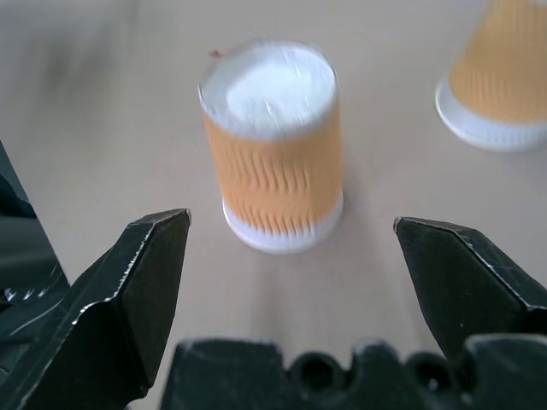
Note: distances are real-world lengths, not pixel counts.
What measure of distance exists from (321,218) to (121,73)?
0.703ft

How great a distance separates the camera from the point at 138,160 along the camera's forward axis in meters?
0.230

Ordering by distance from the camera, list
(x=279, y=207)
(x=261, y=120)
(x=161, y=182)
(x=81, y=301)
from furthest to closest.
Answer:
(x=161, y=182) → (x=279, y=207) → (x=261, y=120) → (x=81, y=301)

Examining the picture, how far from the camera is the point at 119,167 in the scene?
228 mm

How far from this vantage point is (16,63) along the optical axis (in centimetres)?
29.4

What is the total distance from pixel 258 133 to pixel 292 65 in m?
0.039

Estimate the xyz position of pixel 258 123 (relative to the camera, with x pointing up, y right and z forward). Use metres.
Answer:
(0.031, -0.004, 0.133)

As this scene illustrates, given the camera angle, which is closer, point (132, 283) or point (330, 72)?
point (132, 283)

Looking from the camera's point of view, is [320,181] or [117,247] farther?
[320,181]

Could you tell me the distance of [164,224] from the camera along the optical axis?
8.0 cm

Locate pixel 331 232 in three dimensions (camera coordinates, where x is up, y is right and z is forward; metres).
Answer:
(-0.017, 0.035, 0.190)

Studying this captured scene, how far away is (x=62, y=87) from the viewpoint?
10.78 inches

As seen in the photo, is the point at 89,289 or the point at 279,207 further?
the point at 279,207

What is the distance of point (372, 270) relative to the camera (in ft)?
0.578

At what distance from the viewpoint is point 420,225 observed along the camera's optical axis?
0.091 m

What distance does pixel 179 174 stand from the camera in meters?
0.220

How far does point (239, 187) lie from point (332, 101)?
0.190 feet

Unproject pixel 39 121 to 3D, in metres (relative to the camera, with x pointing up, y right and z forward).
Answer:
(0.062, -0.174, 0.256)

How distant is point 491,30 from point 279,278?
0.592ft

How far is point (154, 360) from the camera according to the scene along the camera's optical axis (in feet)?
0.230

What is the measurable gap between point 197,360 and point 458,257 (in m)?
0.059

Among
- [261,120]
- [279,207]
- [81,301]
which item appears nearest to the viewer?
[81,301]
